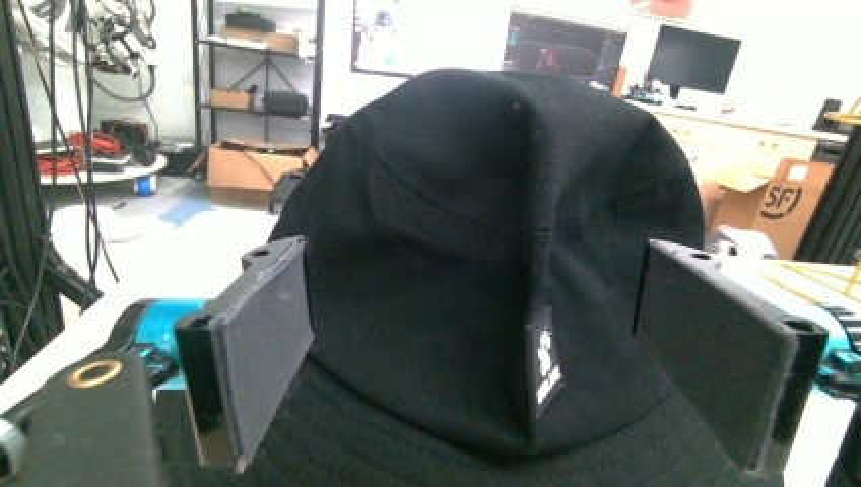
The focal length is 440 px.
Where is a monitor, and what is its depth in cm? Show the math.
Location: (695, 55)
Edges: (687, 88), (698, 33)
Apparent span = √((698 − 687)² + (88 − 33)²) = 56 px
True span ≈ 36.1 cm
Distance from the camera = focal length × true span ÷ apparent span = 440 × 36.1 ÷ 56 = 283.6 cm
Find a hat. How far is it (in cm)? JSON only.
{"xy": [488, 191], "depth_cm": 17.4}
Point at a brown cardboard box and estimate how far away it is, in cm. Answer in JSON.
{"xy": [770, 203], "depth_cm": 263.9}
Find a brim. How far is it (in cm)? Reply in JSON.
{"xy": [360, 433], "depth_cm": 16.0}
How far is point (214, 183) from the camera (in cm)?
236.8
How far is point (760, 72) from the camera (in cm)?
308.1
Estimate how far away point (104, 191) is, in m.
2.312
